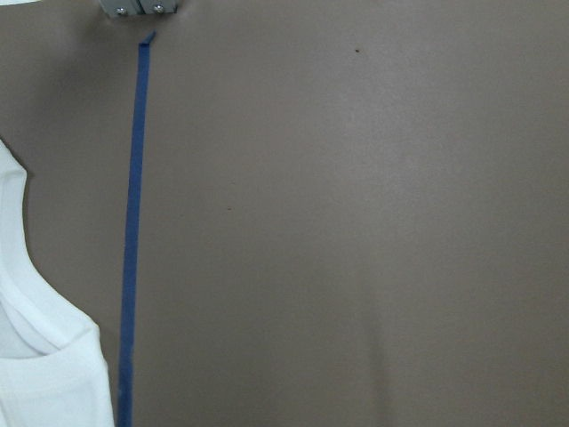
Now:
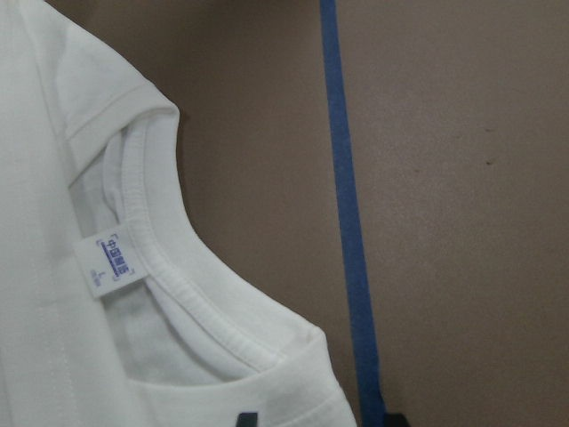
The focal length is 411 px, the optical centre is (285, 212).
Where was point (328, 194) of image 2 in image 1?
[120, 233]
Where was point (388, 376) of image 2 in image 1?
[136, 351]
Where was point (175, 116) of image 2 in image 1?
[23, 175]
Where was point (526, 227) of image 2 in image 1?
[242, 255]
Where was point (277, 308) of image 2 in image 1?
[76, 311]
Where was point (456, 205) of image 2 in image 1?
[201, 241]
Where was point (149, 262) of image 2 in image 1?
[0, 283]
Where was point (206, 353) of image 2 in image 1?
[30, 340]
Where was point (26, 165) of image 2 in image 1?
out of view
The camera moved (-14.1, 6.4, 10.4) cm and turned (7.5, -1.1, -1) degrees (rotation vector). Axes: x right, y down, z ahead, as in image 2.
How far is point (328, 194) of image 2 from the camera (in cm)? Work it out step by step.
Same point in image 1: (120, 233)
Lens distortion: small
With the camera's turn undone = (120, 233) rotated by (-7.5, 1.1, 1) degrees = (126, 284)
Shift in x = 126 - 328 = -202 px
Pixels from centre = 126 - 285 = -159 px
Depth = (focal length * move right - pixels from centre * move ahead) / shift = (411 * (-14.1) - (-159) * 10.4) / (-202) = (-5795.1 - (-1653.6)) / (-202) = -4141.5 / (-202) = 20.5 cm
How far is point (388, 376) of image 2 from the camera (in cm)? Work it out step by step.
Same point in image 1: (136, 351)
Lens distortion: small
With the camera's turn undone = (136, 351) rotated by (-7.5, 1.1, 1) degrees = (134, 410)
Shift in x = 134 - 388 = -254 px
Pixels from centre = 134 - 285 = -151 px
Depth = (focal length * move right - pixels from centre * move ahead) / shift = (411 * (-14.1) - (-151) * 10.4) / (-254) = (-5795.1 - (-1570.4)) / (-254) = -4224.7 / (-254) = 16.6 cm
